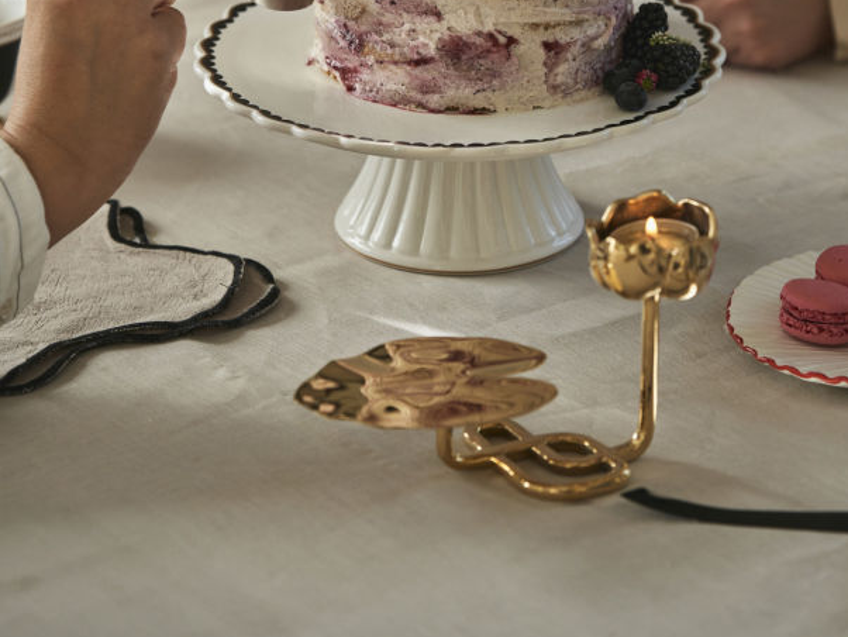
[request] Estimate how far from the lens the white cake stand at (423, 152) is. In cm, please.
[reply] 126.7cm
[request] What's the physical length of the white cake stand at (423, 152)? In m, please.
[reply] 0.248m
